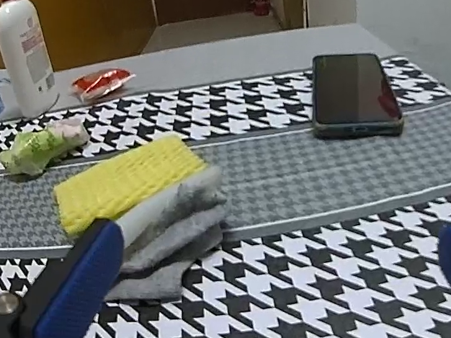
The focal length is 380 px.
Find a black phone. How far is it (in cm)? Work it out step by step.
Pixel: (356, 93)
Opposite edges: (312, 97), (395, 95)
Apparent size = √((395 - 312)² + (97 - 95)²) = 83 px
Actual size ≈ 7.7 cm
Depth = focal length · actual size / apparent size = 380 · 7.7 / 83 = 35.3 cm
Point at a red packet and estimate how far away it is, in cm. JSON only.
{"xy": [102, 81], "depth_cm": 41.7}
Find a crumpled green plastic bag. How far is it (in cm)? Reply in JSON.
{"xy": [38, 149], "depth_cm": 28.8}
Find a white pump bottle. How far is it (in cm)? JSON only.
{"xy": [21, 49], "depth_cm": 36.8}
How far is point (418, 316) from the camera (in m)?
0.16
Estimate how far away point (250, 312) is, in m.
0.17
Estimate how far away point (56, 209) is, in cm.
25.3
